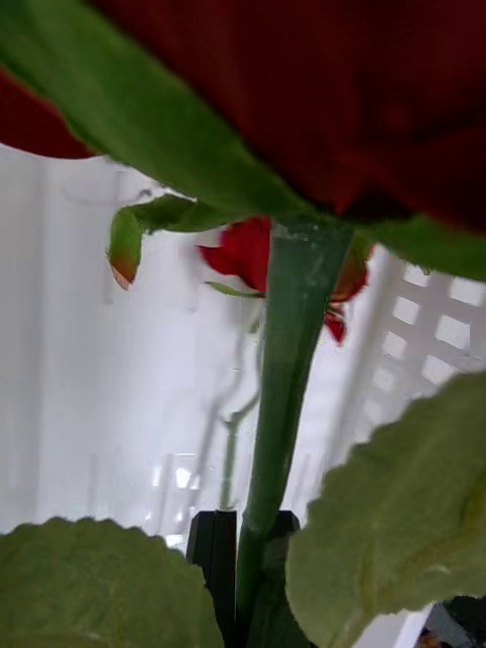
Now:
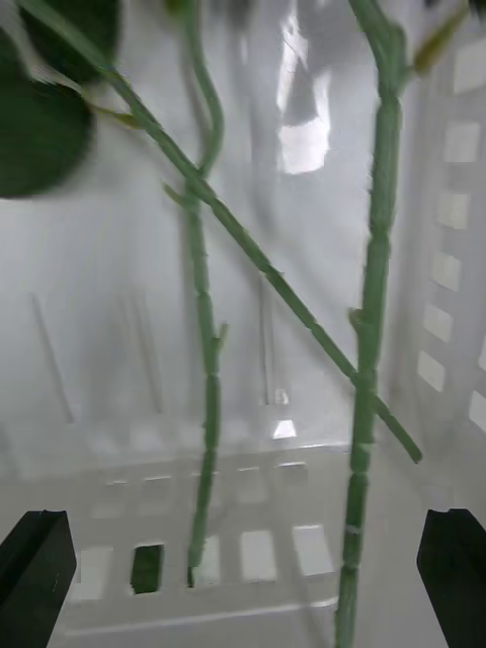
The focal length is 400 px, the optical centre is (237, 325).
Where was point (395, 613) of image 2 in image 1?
out of view
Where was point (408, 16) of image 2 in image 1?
[360, 343]
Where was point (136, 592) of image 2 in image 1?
out of view
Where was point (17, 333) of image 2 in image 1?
[85, 476]
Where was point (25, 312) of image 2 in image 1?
[97, 464]
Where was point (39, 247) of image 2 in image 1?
[122, 427]
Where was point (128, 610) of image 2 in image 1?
out of view
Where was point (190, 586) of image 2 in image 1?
out of view
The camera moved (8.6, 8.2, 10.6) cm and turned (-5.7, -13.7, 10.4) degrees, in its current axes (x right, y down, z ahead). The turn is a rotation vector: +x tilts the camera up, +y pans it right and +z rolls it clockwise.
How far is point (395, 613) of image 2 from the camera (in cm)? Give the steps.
Match in image 1: out of view, so can't triangulate
Depth by eye ≈ 15.6 cm
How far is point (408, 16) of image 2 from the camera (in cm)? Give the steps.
Match in image 1: (360, 343)
Lens distortion: small
With the camera's turn undone = (360, 343) rotated by (5.7, 13.7, -10.4) degrees = (473, 268)
Disparity in y = 268 − 16 = 252 px
Pixels from centre = 268 − 325 = -57 px
Depth = (focal length × move down − pixels from centre × move ahead) ÷ disparity = (400 × 8.2 − (-57) × 10.6) ÷ 252 = (3280 − (-604.2)) ÷ 252 = 3884.2 ÷ 252 = 15.4 cm
